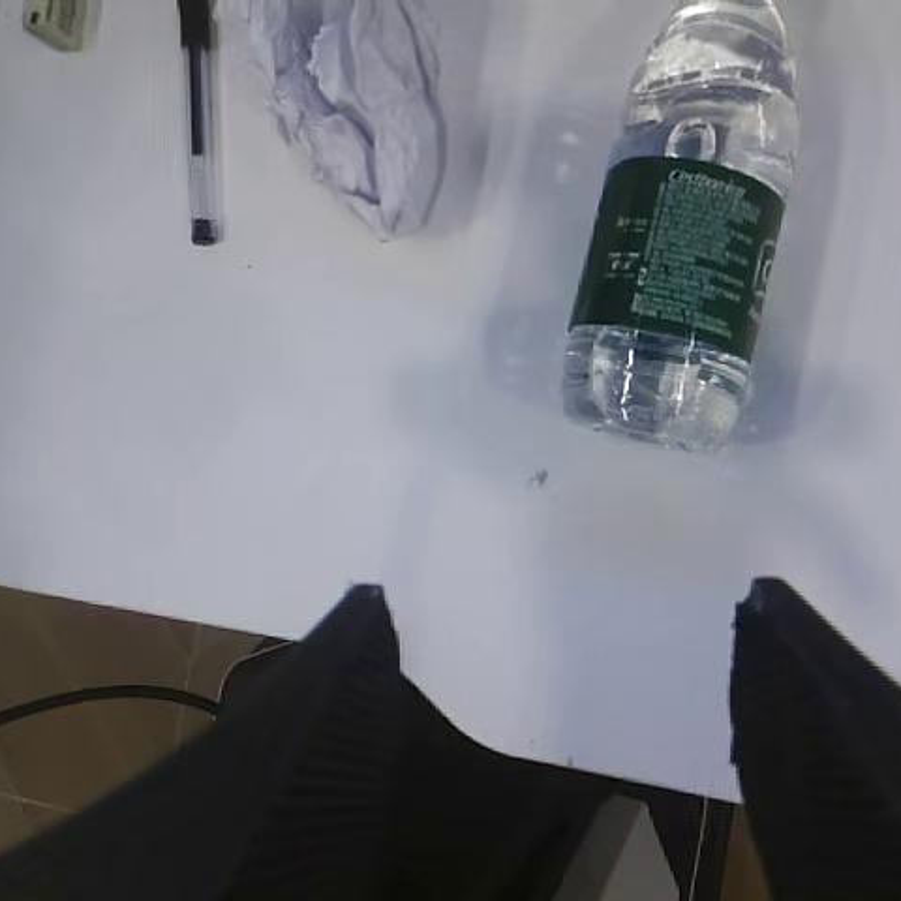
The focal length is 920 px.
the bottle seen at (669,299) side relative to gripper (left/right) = right
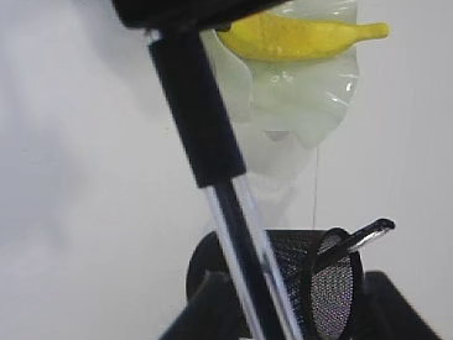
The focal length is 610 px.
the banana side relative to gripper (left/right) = left
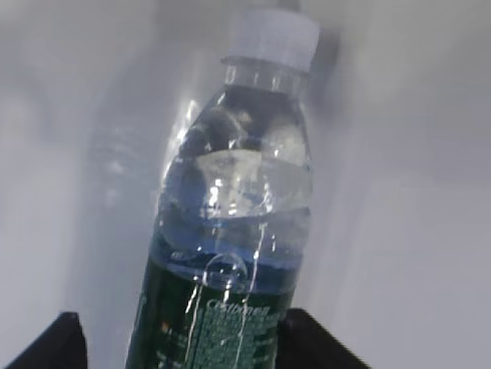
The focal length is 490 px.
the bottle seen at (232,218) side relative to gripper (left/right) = right
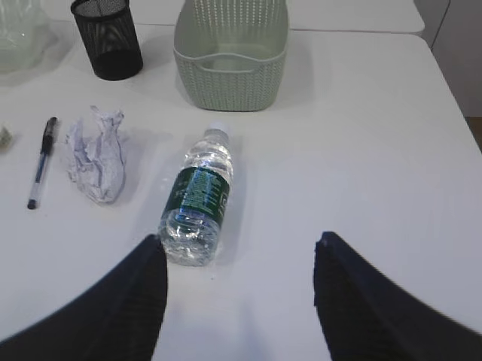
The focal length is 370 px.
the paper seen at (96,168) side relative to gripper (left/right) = left
